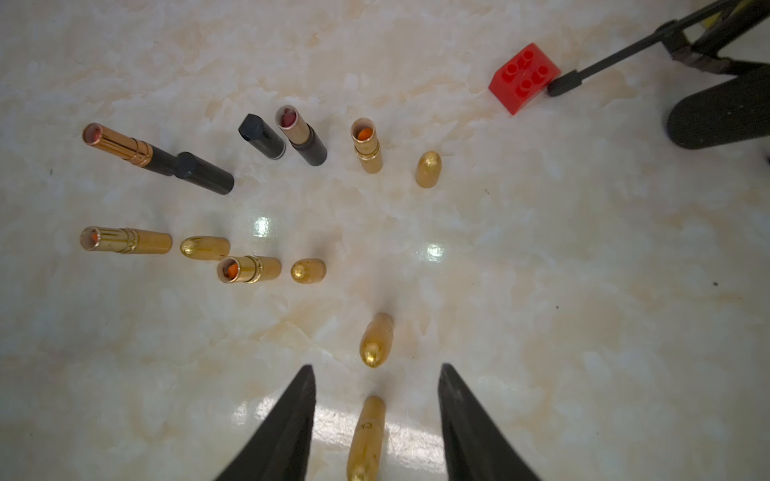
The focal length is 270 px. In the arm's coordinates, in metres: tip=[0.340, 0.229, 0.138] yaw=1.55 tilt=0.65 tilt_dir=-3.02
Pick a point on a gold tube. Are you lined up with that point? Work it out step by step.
Gold tube: pixel (367, 145)
Where the gripper would land, going straight down: (392, 333)
Offset right in the picture ~ -0.014 m
Offset up in the picture ~ 0.117 m
Picture right, in the arm's axes = (cos(yaw), sin(yaw)) = (cos(1.55), sin(1.55)) = (0.021, 1.000)
Picture up, in the arm's axes = (-sin(yaw), cos(yaw)) = (-1.000, 0.021)
Move = offset right * picture right + offset up * picture up = -0.014 * (0.021, 1.000) + 0.117 * (-1.000, 0.021) = (-0.117, -0.012) m
New position = tip + move = (0.340, 0.229) + (-0.117, -0.012) = (0.223, 0.217) m
Length of the move = sqrt((-0.117)**2 + (-0.012)**2) = 0.118 m
Lined up (within 0.02 m)? 0.118 >= 0.02, so no
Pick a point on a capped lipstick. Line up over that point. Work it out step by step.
Capped lipstick: pixel (367, 437)
Where the gripper would land, going straight down: (392, 333)
Offset right in the picture ~ -0.015 m
Offset up in the picture ~ -0.057 m
Picture right, in the arm's axes = (cos(yaw), sin(yaw)) = (cos(1.55), sin(1.55)) = (0.021, 1.000)
Picture up, in the arm's axes = (-sin(yaw), cos(yaw)) = (-1.000, 0.021)
Move = offset right * picture right + offset up * picture up = -0.015 * (0.021, 1.000) + (-0.057) * (-1.000, 0.021) = (0.057, -0.016) m
New position = tip + move = (0.340, 0.229) + (0.057, -0.016) = (0.397, 0.213) m
Length of the move = sqrt(0.057**2 + (-0.016)**2) = 0.059 m
Lined up before moving (within 0.02 m)? 0.059 >= 0.02, so no
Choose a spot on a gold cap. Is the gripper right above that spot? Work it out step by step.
Gold cap: pixel (428, 168)
Where the gripper would land, going straight down: (392, 333)
Offset right in the picture ~ 0.027 m
Offset up in the picture ~ 0.111 m
Picture right, in the arm's axes = (cos(yaw), sin(yaw)) = (cos(1.55), sin(1.55)) = (0.021, 1.000)
Picture up, in the arm's axes = (-sin(yaw), cos(yaw)) = (-1.000, 0.021)
Move = offset right * picture right + offset up * picture up = 0.027 * (0.021, 1.000) + 0.111 * (-1.000, 0.021) = (-0.110, 0.029) m
New position = tip + move = (0.340, 0.229) + (-0.110, 0.029) = (0.230, 0.258) m
Length of the move = sqrt((-0.110)**2 + 0.029**2) = 0.114 m
Lined up (within 0.02 m)? 0.114 >= 0.02, so no
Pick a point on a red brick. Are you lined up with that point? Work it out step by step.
Red brick: pixel (523, 78)
Where the gripper would land, going straight down: (392, 333)
Offset right in the picture ~ 0.105 m
Offset up in the picture ~ 0.183 m
Picture right, in the arm's axes = (cos(yaw), sin(yaw)) = (cos(1.55), sin(1.55)) = (0.021, 1.000)
Picture up, in the arm's axes = (-sin(yaw), cos(yaw)) = (-1.000, 0.021)
Move = offset right * picture right + offset up * picture up = 0.105 * (0.021, 1.000) + 0.183 * (-1.000, 0.021) = (-0.181, 0.109) m
New position = tip + move = (0.340, 0.229) + (-0.181, 0.109) = (0.159, 0.338) m
Length of the move = sqrt((-0.181)**2 + 0.109**2) = 0.211 m
Lined up (within 0.02 m)? 0.211 >= 0.02, so no
